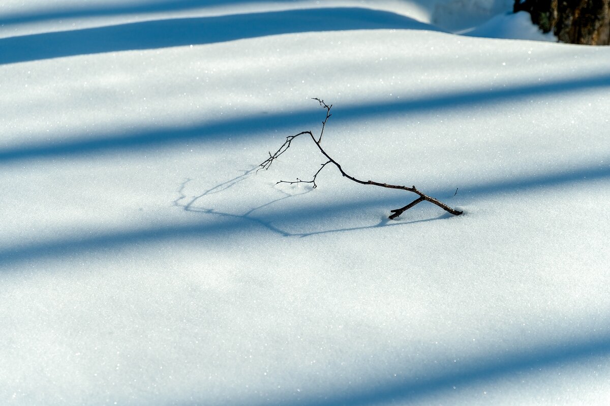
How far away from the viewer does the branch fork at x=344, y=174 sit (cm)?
I'd say 136.9 centimetres.

